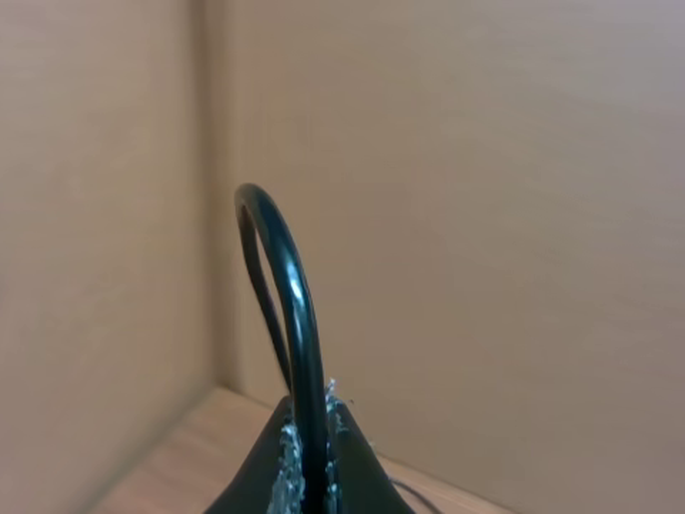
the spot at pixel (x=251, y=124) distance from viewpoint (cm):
60
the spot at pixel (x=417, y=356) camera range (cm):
63
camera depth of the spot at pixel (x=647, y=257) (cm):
46
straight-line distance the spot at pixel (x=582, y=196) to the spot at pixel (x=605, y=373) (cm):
20
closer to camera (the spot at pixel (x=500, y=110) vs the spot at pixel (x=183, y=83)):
spot at pixel (x=500, y=110)
